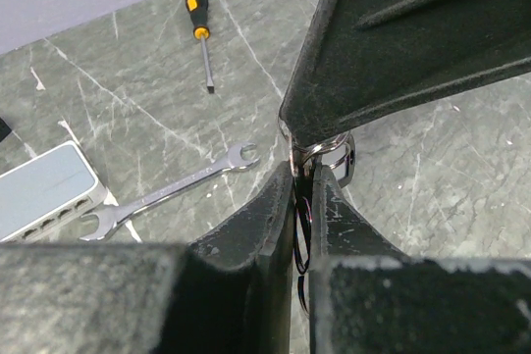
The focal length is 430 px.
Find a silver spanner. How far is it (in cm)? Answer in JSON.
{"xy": [111, 214], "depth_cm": 37.5}
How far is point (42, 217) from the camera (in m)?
0.35
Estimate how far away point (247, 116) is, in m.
0.46
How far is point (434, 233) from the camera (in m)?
0.37
